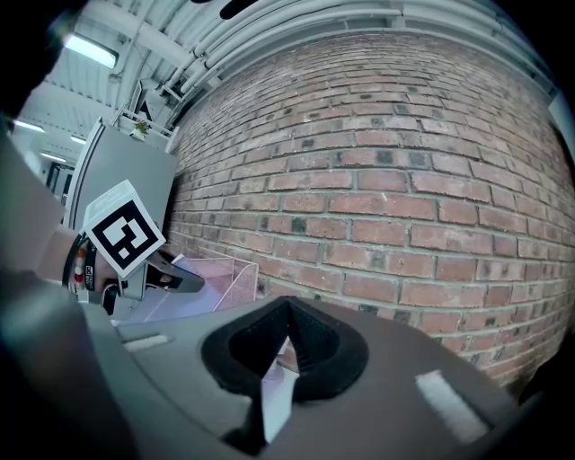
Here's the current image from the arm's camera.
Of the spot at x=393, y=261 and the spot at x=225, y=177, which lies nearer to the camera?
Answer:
The spot at x=393, y=261 is nearer the lens.
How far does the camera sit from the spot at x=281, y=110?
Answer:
It's about 41 cm away.
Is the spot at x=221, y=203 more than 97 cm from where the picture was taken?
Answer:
nope
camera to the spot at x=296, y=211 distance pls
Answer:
Looks like 34 cm.
